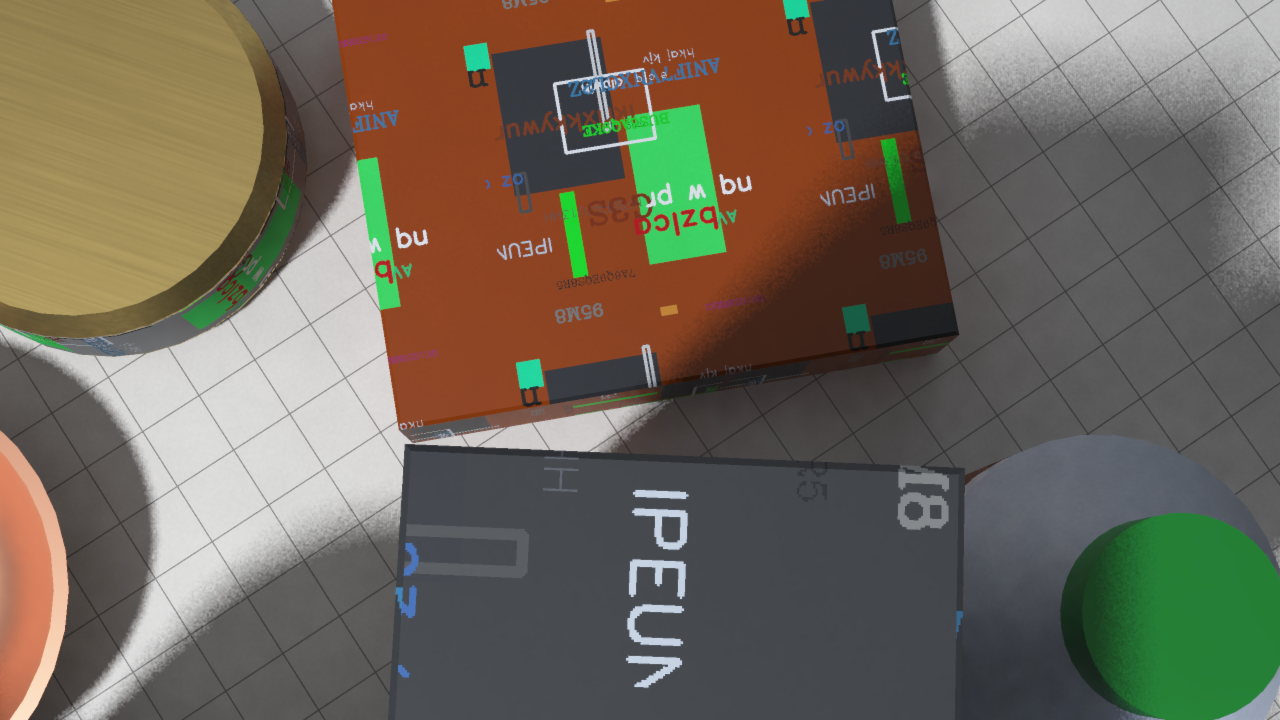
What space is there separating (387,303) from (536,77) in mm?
58

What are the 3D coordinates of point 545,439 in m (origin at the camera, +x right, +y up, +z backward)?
(-0.021, -0.018, -0.409)

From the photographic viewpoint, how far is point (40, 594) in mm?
389

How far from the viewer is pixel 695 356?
383 millimetres

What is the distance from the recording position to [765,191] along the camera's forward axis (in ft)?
1.273

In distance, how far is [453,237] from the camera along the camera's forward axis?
0.385m

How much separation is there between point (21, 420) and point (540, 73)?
13.9 centimetres

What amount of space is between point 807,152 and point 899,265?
0.102 feet

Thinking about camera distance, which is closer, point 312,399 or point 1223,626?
point 1223,626

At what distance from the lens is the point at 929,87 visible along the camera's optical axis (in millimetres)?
422

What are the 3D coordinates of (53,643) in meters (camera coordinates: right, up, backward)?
(-0.119, -0.058, -0.372)

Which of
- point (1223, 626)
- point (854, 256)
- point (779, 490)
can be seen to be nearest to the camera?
point (779, 490)

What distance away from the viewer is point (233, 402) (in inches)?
16.10

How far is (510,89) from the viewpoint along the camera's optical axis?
0.390 metres

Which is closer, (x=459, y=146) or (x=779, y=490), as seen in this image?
(x=779, y=490)

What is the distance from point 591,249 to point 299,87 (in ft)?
0.280

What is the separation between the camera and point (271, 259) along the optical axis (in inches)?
15.84

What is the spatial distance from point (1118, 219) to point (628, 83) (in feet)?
0.387

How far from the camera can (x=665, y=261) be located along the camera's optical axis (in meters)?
0.385

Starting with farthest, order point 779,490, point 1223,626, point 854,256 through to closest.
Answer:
point 854,256 → point 1223,626 → point 779,490

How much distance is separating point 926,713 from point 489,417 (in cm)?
21.0

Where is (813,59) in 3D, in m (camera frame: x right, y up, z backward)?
(0.037, 0.064, -0.392)
